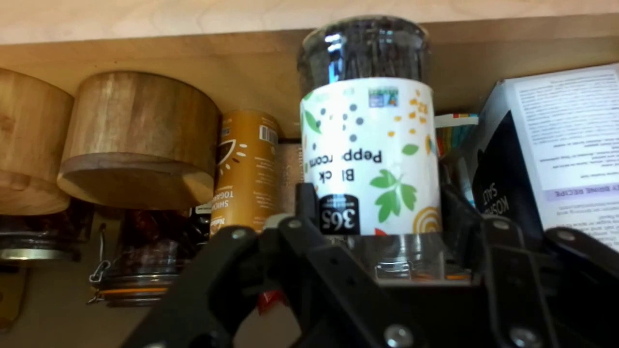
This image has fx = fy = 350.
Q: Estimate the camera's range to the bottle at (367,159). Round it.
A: 15 cm
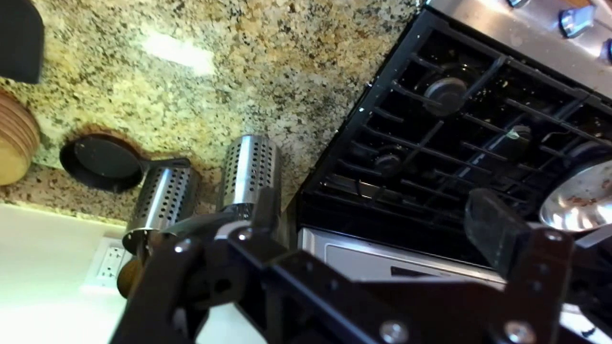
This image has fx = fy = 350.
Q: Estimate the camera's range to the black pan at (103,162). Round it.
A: 74 cm
